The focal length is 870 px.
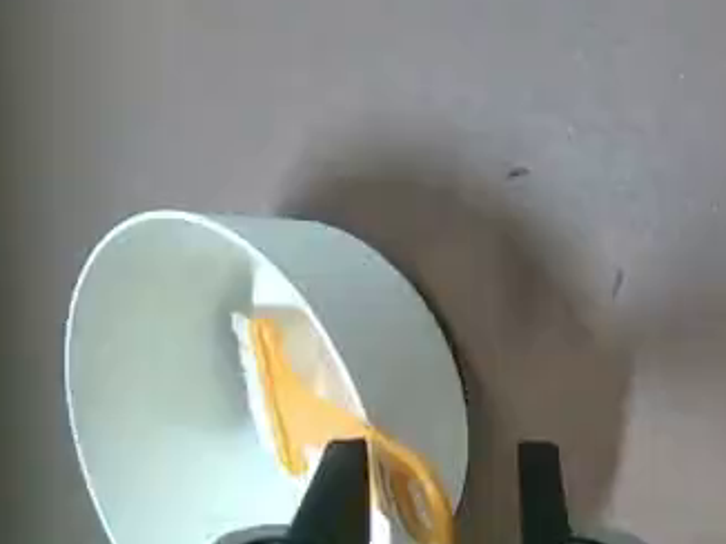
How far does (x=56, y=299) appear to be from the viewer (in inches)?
13.48

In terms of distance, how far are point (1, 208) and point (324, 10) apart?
19.4 cm

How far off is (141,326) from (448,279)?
90mm

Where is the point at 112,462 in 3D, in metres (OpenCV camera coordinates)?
(-0.068, 0.052, 0.259)

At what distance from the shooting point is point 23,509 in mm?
402

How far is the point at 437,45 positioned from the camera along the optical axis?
0.195 metres

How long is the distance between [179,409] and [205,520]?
3.2 centimetres

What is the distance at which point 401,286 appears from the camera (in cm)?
20.9

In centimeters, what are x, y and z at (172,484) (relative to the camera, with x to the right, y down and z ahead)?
(-5.3, 6.0, 26.2)

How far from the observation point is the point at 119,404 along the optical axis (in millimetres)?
257

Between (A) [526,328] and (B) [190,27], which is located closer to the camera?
(A) [526,328]

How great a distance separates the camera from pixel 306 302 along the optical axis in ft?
0.579

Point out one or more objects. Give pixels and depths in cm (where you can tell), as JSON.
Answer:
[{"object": "bowl", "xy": [154, 402], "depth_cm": 26.0}, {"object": "oil brush", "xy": [330, 424]}]

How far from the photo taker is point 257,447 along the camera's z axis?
26.3 cm

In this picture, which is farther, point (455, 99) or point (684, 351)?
point (455, 99)

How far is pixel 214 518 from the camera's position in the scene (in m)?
0.260

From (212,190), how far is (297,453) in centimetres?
8.3

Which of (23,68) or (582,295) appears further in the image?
(23,68)
